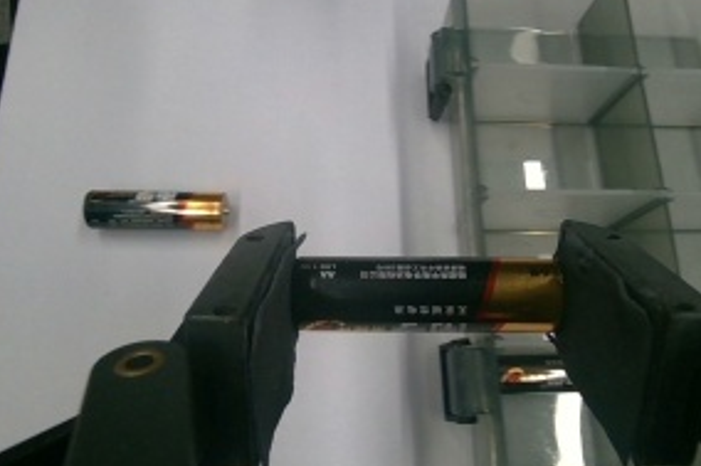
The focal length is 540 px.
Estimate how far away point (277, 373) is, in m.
0.078
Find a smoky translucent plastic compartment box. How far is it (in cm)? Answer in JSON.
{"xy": [633, 114], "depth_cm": 19.7}
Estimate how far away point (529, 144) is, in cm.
22.6
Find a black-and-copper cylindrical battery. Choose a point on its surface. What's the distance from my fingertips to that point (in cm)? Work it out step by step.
Where the fingertips would meet: pixel (421, 268), depth ≈ 11.2 cm
Black-and-copper cylindrical battery: pixel (117, 208), depth ≈ 19.0 cm
Forward = object depth − fingertip depth = 19.0 − 11.2 = 7.8 cm
Right of the fingertips ≈ -10.2 cm
Down from the fingertips ≈ -1.5 cm
Straight-line distance = √(forward² + right² + down²) = √(7.8² + (-10.2)² + (-1.5)²) = 12.9 cm
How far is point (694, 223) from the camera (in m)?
0.210
